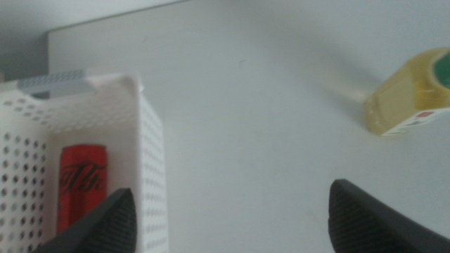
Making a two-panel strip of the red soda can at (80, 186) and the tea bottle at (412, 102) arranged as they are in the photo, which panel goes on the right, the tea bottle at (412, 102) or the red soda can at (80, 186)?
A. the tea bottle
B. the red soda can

A

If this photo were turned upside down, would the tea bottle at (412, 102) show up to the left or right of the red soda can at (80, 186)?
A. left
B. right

A

